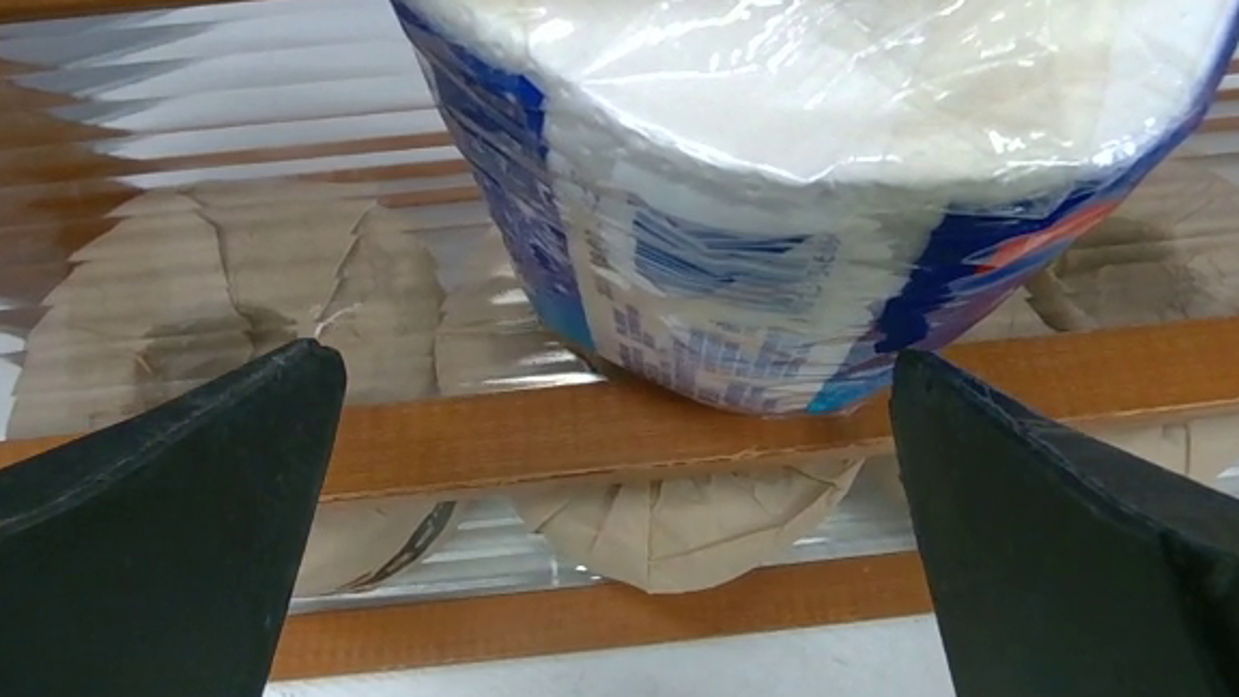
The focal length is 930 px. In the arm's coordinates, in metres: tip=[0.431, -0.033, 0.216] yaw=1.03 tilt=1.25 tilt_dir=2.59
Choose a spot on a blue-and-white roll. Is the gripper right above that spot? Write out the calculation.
Blue-and-white roll: pixel (833, 97)
Spot straight below the gripper: (614, 416)
Offset right in the picture ≈ 0.023 m
Offset up in the picture ≈ 0.010 m
Picture right, in the arm's axes = (cos(yaw), sin(yaw)) = (cos(1.03), sin(1.03)) = (0.515, 0.857)
Picture up, in the arm's axes = (-sin(yaw), cos(yaw)) = (-0.857, 0.515)
Move = offset right · picture right + offset up · picture up = 0.023 · (0.515, 0.857) + 0.010 · (-0.857, 0.515) = (0.003, 0.025) m
Target = tip + move = (0.431, -0.033) + (0.003, 0.025) = (0.434, -0.008) m
Length of the move = √(0.003² + 0.025²) = 0.025 m
Lined up (within 0.02 m)? 0.025 ≥ 0.02, so no
